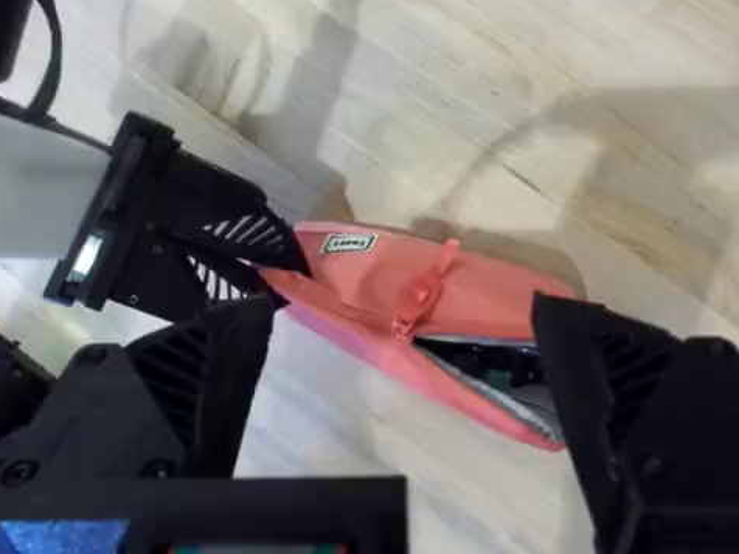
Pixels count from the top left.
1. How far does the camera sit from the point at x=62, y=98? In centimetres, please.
That's 46.3 centimetres.
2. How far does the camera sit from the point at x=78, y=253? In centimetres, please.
That's 28.2 centimetres.
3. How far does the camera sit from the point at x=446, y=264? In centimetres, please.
That's 33.7 centimetres.
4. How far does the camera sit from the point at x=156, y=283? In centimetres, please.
That's 31.1 centimetres.
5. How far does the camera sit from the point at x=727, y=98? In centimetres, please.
That's 32.6 centimetres.
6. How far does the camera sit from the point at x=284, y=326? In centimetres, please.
That's 45.0 centimetres.
